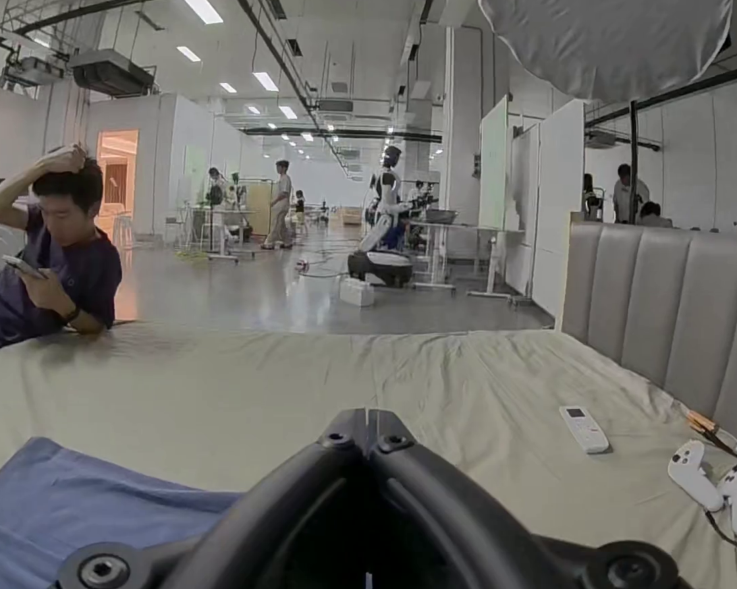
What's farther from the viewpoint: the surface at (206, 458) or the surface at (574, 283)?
The surface at (574, 283).
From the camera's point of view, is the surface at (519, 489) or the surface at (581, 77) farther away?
The surface at (581, 77).
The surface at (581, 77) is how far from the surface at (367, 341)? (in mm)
1096mm.
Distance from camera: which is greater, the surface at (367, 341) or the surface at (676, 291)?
The surface at (367, 341).
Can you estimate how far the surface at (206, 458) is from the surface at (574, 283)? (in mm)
1049mm.
